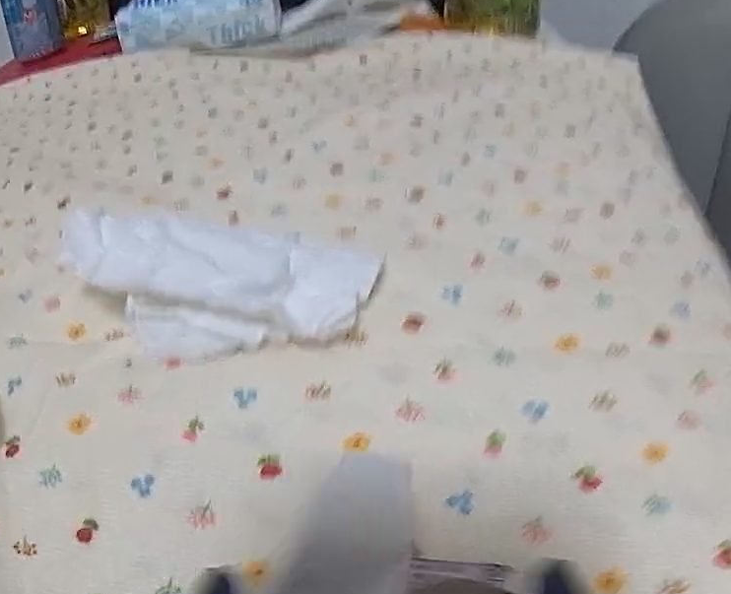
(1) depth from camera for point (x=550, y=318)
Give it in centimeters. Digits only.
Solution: 20.9
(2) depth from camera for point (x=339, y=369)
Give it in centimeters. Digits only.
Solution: 19.2
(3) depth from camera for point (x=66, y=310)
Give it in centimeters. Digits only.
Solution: 22.4
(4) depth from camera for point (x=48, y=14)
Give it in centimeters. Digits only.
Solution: 57.4
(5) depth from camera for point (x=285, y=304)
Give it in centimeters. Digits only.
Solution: 19.8
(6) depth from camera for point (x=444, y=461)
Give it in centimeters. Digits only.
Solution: 16.4
